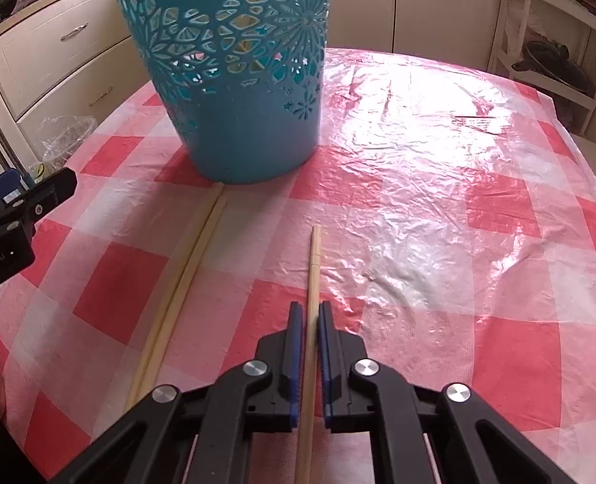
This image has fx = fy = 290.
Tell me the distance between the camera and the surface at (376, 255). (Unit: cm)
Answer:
14.7 cm
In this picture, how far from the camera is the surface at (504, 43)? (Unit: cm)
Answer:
61.3 cm
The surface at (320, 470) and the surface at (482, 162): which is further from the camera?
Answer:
the surface at (482, 162)
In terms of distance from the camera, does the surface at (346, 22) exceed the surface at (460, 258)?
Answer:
yes
